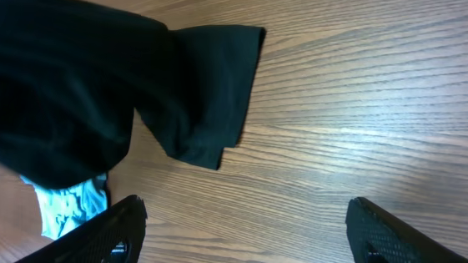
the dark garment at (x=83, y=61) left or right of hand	left
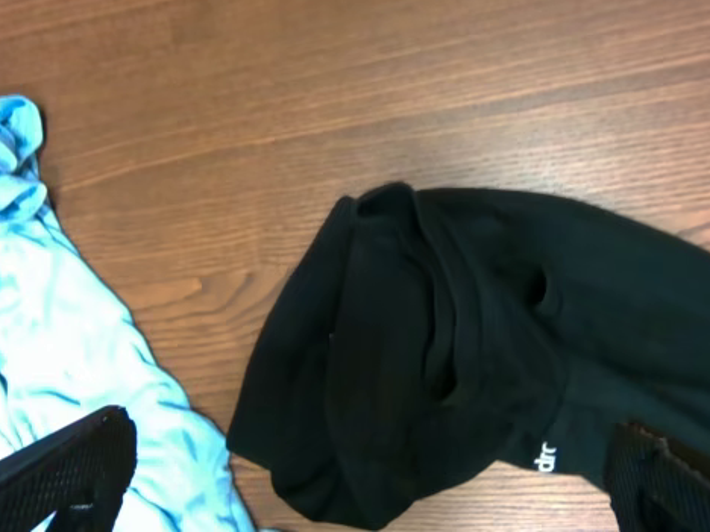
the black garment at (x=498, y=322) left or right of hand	right
